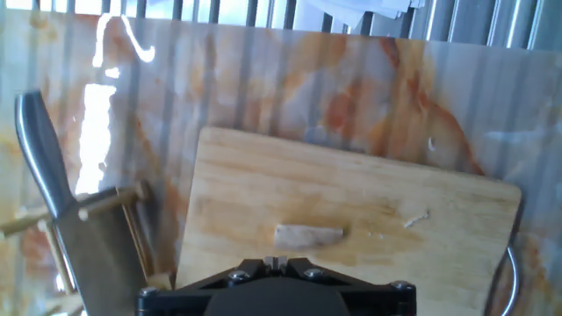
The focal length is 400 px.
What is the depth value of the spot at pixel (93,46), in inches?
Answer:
17.1
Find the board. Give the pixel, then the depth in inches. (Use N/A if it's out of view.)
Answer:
(396,202), 16.4 in
